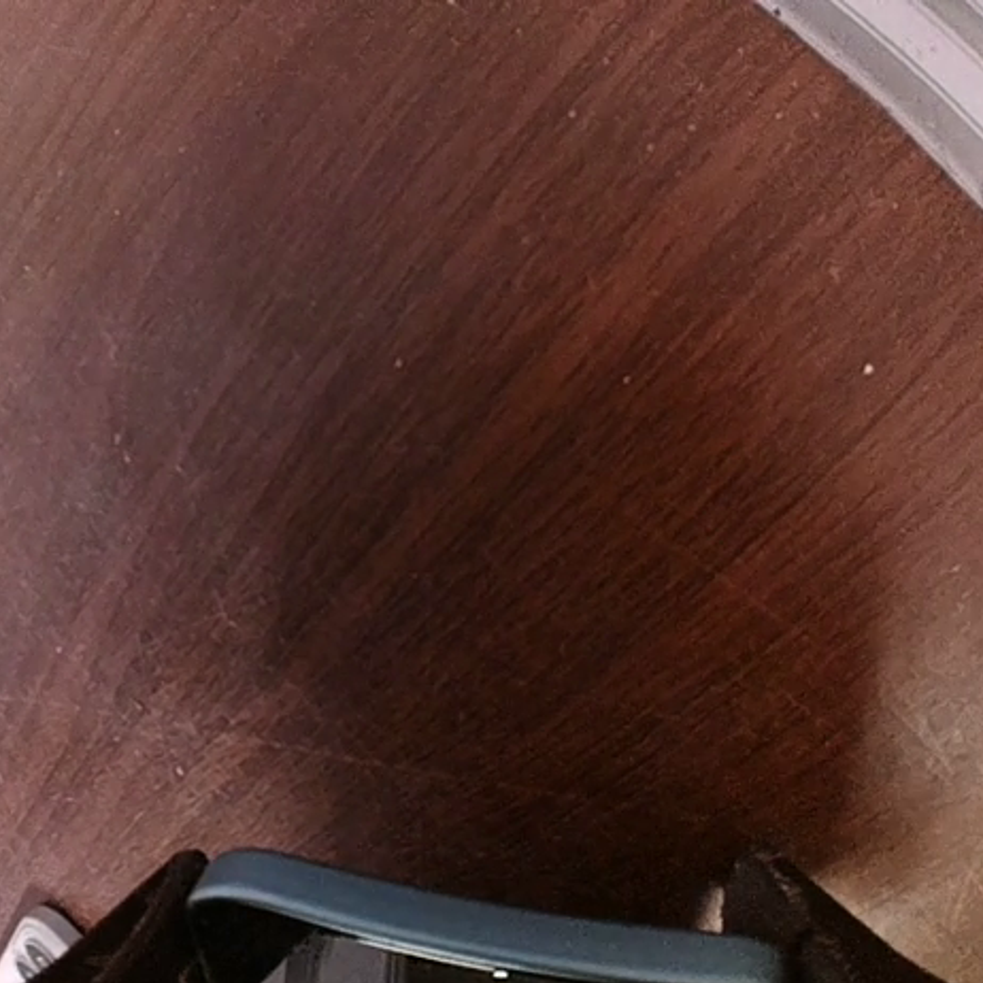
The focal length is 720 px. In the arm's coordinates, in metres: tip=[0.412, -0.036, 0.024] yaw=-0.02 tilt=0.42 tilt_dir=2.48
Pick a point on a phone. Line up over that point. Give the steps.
Phone: pixel (303, 941)
Spot straight below the gripper: (472, 891)
Gap right in the picture ≈ -0.016 m
Gap up in the picture ≈ 0.003 m
Picture right, in the arm's axes = (cos(yaw), sin(yaw)) = (cos(-0.02), sin(-0.02)) = (1.000, -0.020)
Picture up, in the arm's axes = (-sin(yaw), cos(yaw)) = (0.020, 1.000)
Move = gap right × picture right + gap up × picture up = -0.016 × (1.000, -0.020) + 0.003 × (0.020, 1.000) = (-0.016, 0.003) m
Target = tip + move = (0.412, -0.036) + (-0.016, 0.003) = (0.396, -0.033) m
Length of the move = √((-0.016)² + 0.003²) = 0.016 m
Lined up to begin with (within 0.02 m)? 0.016 < 0.02, so yes
